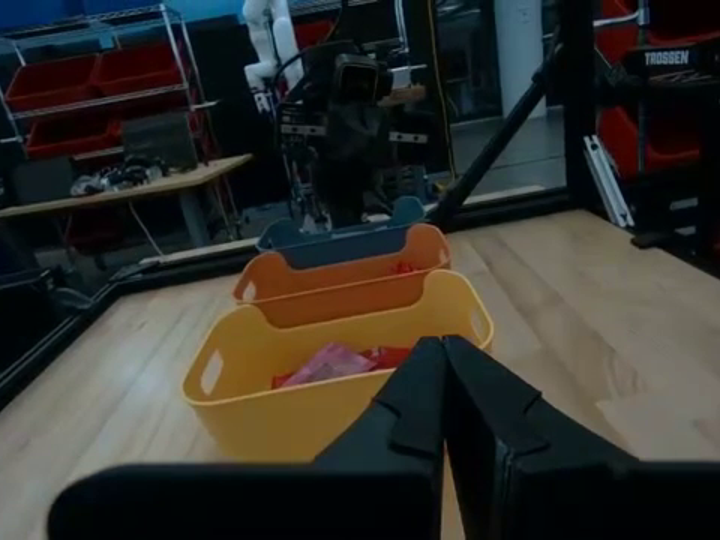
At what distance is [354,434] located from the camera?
6.3 centimetres

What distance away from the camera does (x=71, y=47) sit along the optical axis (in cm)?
344.6

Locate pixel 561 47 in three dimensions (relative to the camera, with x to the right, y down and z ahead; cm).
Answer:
(28.2, -31.1, 66.0)

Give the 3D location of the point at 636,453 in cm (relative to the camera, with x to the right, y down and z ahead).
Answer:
(17.1, 11.3, 28.6)

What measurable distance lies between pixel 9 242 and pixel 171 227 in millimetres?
921

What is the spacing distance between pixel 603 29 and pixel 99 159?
2989mm

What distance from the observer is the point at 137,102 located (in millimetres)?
3279

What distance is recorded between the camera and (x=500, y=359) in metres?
0.409

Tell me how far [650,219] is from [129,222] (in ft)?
9.950

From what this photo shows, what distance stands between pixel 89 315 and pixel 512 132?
64.7 centimetres

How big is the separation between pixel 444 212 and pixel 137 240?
9.289ft

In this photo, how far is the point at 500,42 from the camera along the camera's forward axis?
13.621ft

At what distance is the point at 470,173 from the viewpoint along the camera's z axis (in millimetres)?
724

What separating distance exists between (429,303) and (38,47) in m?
4.072

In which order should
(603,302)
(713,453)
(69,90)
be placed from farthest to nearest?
(69,90) > (603,302) > (713,453)

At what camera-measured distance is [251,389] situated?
403 mm

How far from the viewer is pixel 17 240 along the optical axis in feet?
9.770

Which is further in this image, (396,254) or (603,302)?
(396,254)

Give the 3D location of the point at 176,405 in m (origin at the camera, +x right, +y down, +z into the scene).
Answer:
(-0.165, 0.123, 0.446)

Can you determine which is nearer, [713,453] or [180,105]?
[713,453]

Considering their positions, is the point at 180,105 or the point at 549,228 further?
the point at 180,105

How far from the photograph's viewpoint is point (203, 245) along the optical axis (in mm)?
2929

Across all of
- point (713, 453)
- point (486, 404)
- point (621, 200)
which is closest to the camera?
point (486, 404)
